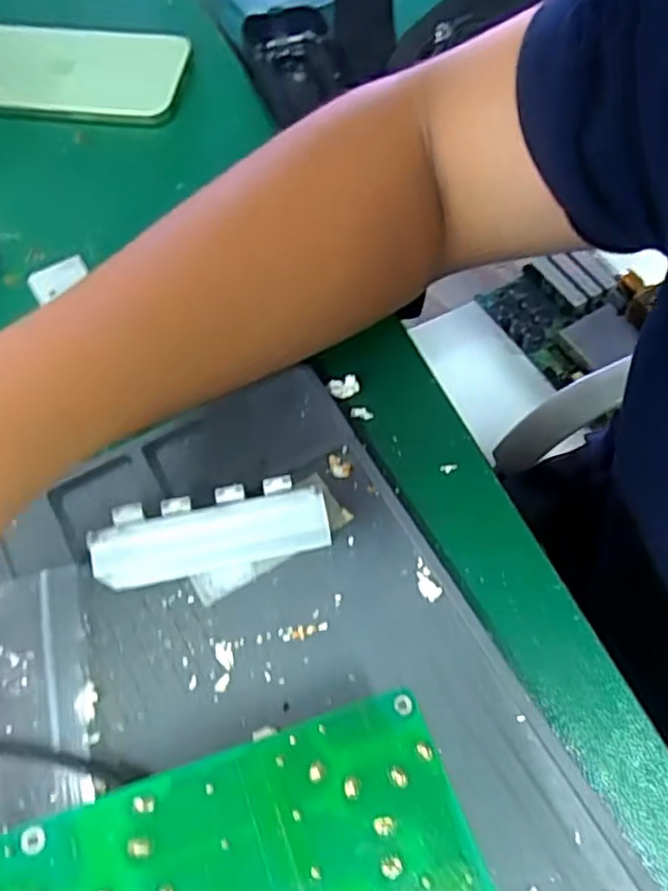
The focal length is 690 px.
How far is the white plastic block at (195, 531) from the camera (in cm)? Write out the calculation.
Endpoints: (90, 565), (330, 518)
Real size ~ 9.7 cm
Apparent size = sqrt((330 - 90)**2 + (565 - 518)**2) = 245 px
Depth = focal length * real size / apparent size = 690 * 9.7 / 245 = 27.3 cm
